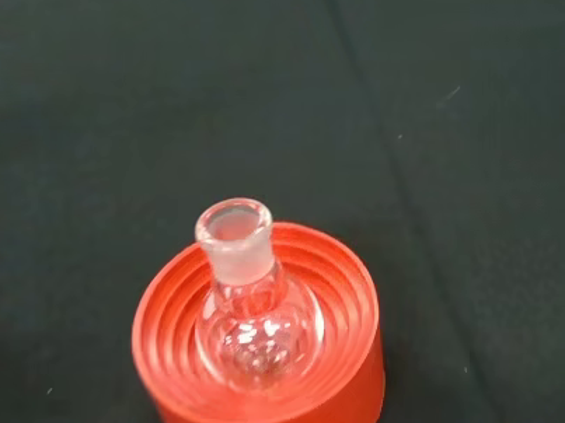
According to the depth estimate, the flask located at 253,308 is 12.3 inches from the camera.
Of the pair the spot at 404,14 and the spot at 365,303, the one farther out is the spot at 404,14.
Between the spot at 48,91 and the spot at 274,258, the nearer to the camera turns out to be the spot at 274,258.
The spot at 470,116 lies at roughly 17.6 inches from the camera.
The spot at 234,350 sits 12.6 inches from the camera.
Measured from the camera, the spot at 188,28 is 20.4 inches away.
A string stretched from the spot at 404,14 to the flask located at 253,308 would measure 10.2 inches.
